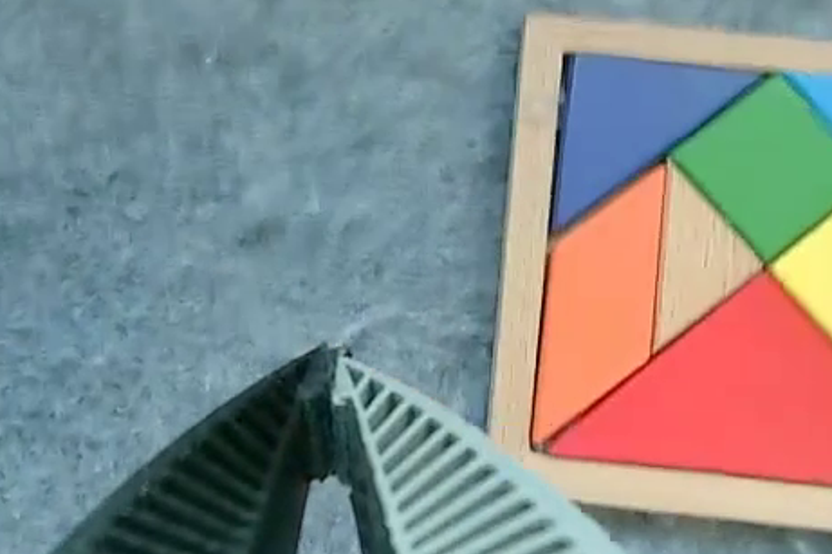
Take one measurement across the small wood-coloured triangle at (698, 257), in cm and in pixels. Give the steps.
Actual size ≈ 2.4 cm
Endpoints: (661, 255), (762, 263)
Size in pixels = √((762 - 661)² + (263 - 255)²) = 101 px
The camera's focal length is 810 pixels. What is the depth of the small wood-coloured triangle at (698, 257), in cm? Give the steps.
Depth = focal length · actual size / size in pixels = 810 · 2.4 / 101 = 19.2 cm
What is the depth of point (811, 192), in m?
0.200
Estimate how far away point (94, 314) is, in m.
0.211
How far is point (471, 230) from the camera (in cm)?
21.1
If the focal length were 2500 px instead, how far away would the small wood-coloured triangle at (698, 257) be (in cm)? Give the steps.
Depth = focal length · actual size / size in pixels = 2500 · 2.4 / 101 = 59.4 cm
